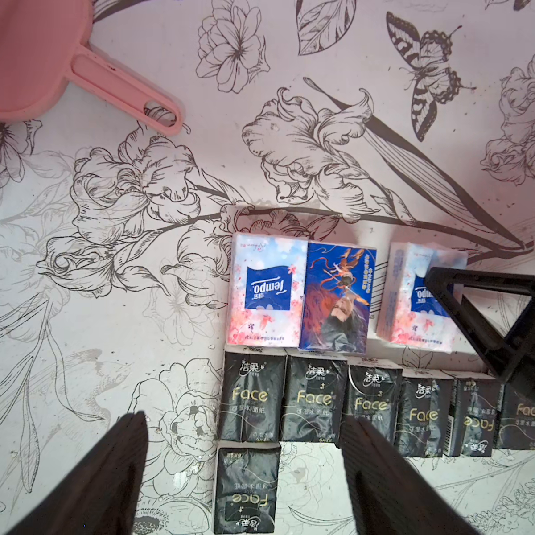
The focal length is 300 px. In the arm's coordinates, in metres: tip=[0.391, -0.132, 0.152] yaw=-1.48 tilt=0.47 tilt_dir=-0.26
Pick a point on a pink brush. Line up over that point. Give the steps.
Pink brush: pixel (0, 54)
Where the gripper would land: (217, 326)
Offset right in the image: about -0.142 m
Offset up in the image: about 0.175 m
Image right, in the arm's axes = (cos(yaw), sin(yaw)) = (cos(-1.48), sin(-1.48)) = (0.091, -0.996)
Image up, in the arm's axes = (-sin(yaw), cos(yaw)) = (0.996, 0.091)
Move = offset right * image right + offset up * image up = -0.142 * (0.091, -0.996) + 0.175 * (0.996, 0.091) = (0.161, 0.157) m
Target = tip + move = (0.391, -0.132) + (0.161, 0.157) = (0.552, 0.025) m
Distance to move = sqrt(0.161^2 + 0.157^2) = 0.225 m
Already lined up (within 0.02 m)? 0.225 >= 0.02, so no
